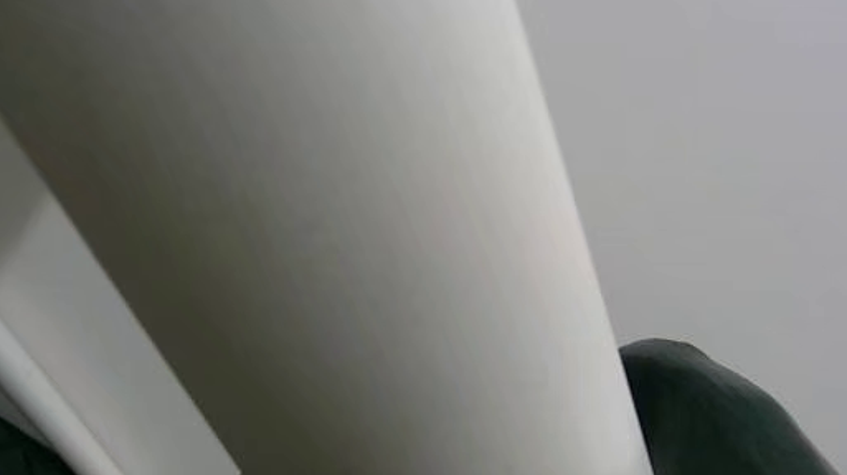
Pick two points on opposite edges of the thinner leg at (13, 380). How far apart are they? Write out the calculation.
Real size ≈ 3.7 cm
Endpoints: (1, 390), (35, 363)
Size in pixels = √((35 − 1)² + (390 − 363)²) = 43 px
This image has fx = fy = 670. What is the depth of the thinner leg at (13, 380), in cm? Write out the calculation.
Distance from the camera = focal length × real size ÷ size in pixels = 670 × 3.7 ÷ 43 = 57.7 cm
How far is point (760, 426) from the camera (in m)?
0.065
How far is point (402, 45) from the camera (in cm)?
5.6
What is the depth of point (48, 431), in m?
0.581
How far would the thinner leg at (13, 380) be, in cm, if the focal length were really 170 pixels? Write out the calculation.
Distance from the camera = focal length × real size ÷ size in pixels = 170 × 3.7 ÷ 43 = 14.6 cm
